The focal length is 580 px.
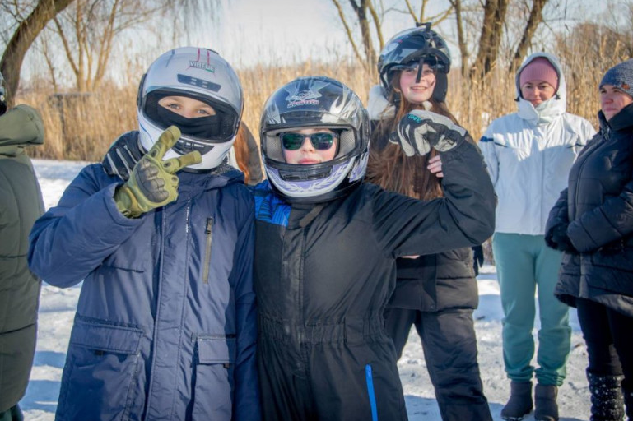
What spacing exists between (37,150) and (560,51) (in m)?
10.8

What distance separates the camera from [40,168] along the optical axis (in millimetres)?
10610

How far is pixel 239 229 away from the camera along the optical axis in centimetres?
193

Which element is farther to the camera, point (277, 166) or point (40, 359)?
point (40, 359)

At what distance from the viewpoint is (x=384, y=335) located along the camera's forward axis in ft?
6.60

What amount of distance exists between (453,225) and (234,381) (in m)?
0.85

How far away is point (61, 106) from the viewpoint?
12.4 m

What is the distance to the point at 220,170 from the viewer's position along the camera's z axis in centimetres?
207

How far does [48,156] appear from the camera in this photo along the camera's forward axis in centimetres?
1256

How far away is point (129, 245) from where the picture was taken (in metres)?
1.75

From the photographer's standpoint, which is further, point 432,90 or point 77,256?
point 432,90

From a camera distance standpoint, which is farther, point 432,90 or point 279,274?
point 432,90

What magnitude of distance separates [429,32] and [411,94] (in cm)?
43

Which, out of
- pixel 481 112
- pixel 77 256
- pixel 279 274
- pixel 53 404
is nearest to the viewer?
pixel 77 256

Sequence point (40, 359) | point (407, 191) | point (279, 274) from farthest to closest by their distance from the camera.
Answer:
1. point (40, 359)
2. point (407, 191)
3. point (279, 274)

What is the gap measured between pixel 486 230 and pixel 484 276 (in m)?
4.24

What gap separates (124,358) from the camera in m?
1.65

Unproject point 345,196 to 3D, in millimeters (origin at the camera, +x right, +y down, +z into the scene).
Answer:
(104, -52, 2103)

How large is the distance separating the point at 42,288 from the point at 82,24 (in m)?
7.63

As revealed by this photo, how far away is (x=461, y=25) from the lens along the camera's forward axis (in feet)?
38.8

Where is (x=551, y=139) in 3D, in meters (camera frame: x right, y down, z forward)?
(1.46, -0.44, 3.62)

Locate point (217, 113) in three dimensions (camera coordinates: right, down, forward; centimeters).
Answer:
(-35, -35, 208)

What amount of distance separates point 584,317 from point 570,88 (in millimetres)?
4334
